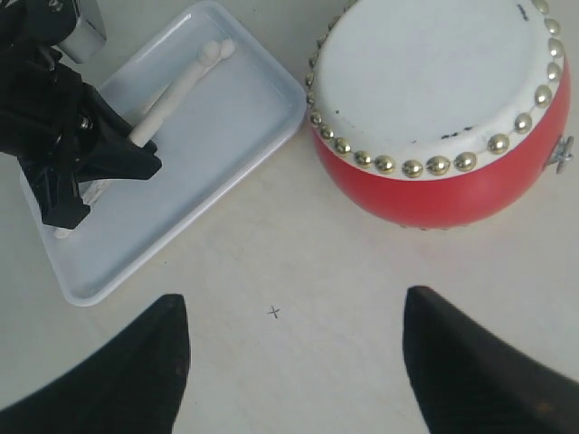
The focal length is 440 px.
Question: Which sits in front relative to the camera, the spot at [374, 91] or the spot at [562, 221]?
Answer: the spot at [374, 91]

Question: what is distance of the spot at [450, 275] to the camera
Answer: approx. 27.6 cm

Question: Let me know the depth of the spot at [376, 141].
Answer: approx. 20.9 cm

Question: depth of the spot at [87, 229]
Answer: approx. 39.8 cm

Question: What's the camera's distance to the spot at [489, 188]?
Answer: approx. 21.3 cm

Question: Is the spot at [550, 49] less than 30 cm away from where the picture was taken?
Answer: yes

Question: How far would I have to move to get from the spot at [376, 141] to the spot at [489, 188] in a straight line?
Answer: approx. 5.9 cm

